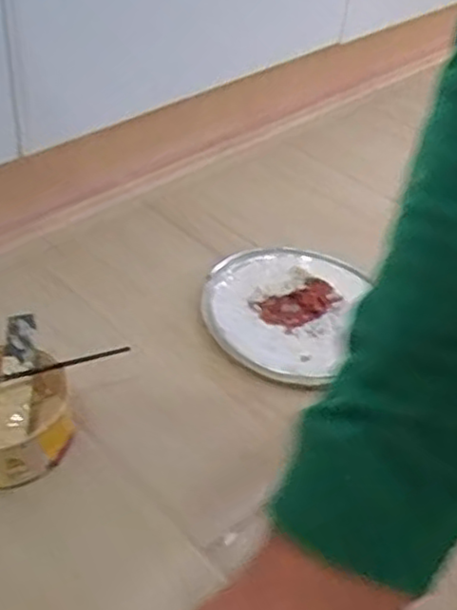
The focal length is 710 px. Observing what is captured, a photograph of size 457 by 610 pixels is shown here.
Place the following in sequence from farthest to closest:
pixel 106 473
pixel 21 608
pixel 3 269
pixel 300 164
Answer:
pixel 300 164 > pixel 3 269 > pixel 106 473 > pixel 21 608

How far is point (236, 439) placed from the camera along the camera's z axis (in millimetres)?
463

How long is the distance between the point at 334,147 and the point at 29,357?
45.2 cm

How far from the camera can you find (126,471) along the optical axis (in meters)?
0.442

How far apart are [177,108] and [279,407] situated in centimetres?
32.7

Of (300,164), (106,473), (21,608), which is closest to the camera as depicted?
(21,608)

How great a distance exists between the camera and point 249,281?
586 mm

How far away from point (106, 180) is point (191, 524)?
1.172 feet

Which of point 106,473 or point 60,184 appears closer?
point 106,473

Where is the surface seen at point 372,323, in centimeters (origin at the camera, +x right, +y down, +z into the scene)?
(5.3, 0.7, 26.5)

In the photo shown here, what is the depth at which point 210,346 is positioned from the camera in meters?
0.537

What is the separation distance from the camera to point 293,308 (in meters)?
0.567

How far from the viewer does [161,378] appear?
1.665 ft

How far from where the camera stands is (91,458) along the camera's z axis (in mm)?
445

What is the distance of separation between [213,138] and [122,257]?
7.82 inches

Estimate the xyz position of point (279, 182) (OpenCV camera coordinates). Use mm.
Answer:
(52, -124, 722)

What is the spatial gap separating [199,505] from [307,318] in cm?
18.9

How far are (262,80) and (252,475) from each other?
1.533 ft

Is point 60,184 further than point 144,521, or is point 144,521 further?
point 60,184

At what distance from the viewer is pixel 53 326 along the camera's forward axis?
530 mm

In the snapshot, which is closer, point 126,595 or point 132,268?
point 126,595

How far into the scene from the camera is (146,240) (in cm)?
63.7

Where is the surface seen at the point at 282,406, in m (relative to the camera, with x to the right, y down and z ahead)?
(0.037, 0.069, 0.483)
